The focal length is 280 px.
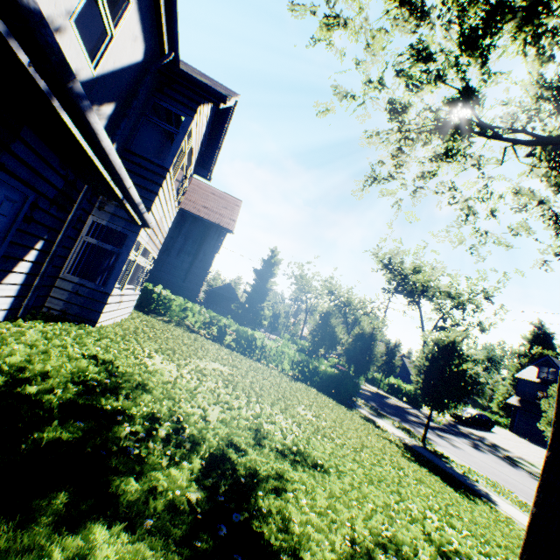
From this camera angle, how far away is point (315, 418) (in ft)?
29.7

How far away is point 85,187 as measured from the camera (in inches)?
232

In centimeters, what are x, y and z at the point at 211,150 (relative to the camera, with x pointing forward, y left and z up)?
(1141, 280, 530)

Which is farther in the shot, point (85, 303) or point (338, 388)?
point (338, 388)

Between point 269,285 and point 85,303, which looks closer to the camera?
point 85,303

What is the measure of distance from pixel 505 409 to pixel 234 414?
259 ft

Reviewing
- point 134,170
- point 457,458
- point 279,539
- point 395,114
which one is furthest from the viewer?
point 457,458

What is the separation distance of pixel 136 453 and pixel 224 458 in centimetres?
125

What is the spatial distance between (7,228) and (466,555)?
8875mm

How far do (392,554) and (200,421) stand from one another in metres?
3.11

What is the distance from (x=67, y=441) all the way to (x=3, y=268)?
11.7ft

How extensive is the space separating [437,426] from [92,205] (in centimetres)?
2827

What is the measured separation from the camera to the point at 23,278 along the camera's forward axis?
5.17 meters

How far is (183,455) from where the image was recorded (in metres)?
3.37

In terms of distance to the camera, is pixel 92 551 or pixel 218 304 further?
pixel 218 304

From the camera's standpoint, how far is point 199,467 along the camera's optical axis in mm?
3244

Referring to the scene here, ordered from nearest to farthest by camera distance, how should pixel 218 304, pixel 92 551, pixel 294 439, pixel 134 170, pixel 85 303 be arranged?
pixel 92 551, pixel 294 439, pixel 85 303, pixel 134 170, pixel 218 304

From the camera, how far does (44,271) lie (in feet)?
18.4

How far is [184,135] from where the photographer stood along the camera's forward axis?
750 cm

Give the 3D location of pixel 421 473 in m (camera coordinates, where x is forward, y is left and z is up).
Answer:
(8.86, -4.47, -6.13)

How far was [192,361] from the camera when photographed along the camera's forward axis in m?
8.65

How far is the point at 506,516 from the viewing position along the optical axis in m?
8.83

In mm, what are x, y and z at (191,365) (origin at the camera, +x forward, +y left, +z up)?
(7965, 2526, -2427)
